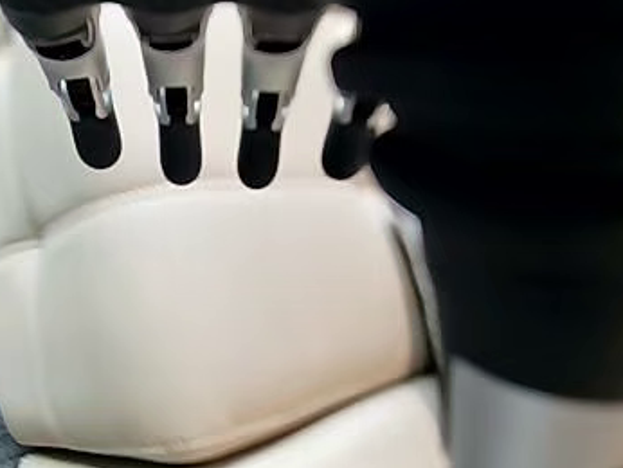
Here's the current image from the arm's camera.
The distance from the camera to point column 339, row 294 is 18.5 inches.
Relative to the camera, point column 0, row 366 sits at a depth of 21.7 inches.
How much farther point column 44, row 353 is than point column 501, row 279 from the camera: 16.9 inches.
Of point column 9, row 83 and point column 175, row 170, the camera is farther from point column 9, row 83.
From the lens, point column 245, row 11 is about 4.0 inches away.
The vector from point column 9, row 83 to point column 245, row 11 has a length of 21.5 inches.
